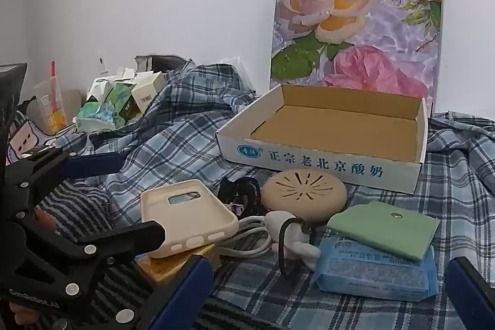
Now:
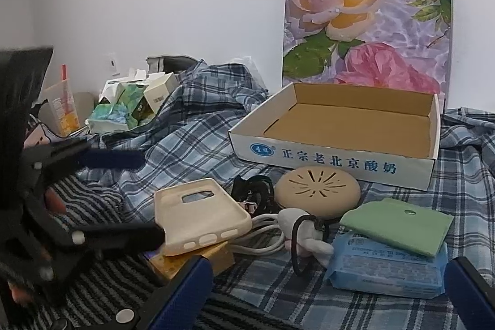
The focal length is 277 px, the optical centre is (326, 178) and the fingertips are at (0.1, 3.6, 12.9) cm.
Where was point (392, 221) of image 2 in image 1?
[379, 225]
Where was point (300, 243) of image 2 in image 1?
[287, 246]
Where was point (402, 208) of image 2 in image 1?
[389, 212]
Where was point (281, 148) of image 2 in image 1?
[268, 150]
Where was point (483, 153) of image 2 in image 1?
[470, 157]
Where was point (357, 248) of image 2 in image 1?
[344, 251]
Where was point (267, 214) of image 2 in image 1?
[254, 216]
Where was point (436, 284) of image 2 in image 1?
[424, 287]
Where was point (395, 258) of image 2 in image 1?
[382, 261]
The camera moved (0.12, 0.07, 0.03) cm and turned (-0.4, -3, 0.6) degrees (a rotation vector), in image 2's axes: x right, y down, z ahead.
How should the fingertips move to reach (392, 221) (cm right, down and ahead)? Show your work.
Same point in image 1: (379, 225)
Lens distortion: small
Corrected for the turn = (379, 225) rotated by (0.4, 3, -0.6) degrees = (395, 223)
Parallax in x = 395 - 392 = 3 px, too small to triangulate
Depth ~ 19.2 cm
Right of the camera ~ 4.7 cm
Down from the camera ~ 3.1 cm
From the fingertips = (right, down, depth) - fingertips = (4.7, 3.1, 19.2) - (0.1, 3.6, 12.9) = (4.6, -0.5, 6.3) cm
Between the fingers? no
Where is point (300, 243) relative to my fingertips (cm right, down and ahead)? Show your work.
Same point in image 1: (287, 246)
Lens distortion: small
Corrected for the turn = (287, 246) rotated by (0.4, 3, -0.6) degrees = (302, 244)
Parallax in x = 302 - 300 = 2 px, too small to triangulate
Depth ~ 19.0 cm
Right of the camera = (x - centre x) * depth / focal length = (300 - 326) * 19.0 / 277 = -1.8 cm
Down from the camera = (y - centre y) * depth / focal length = (243 - 178) * 19.0 / 277 = 4.5 cm
From the fingertips = (right, down, depth) - fingertips = (-1.8, 4.5, 19.0) - (0.1, 3.6, 12.9) = (-1.9, 0.9, 6.1) cm
Between the fingers? no
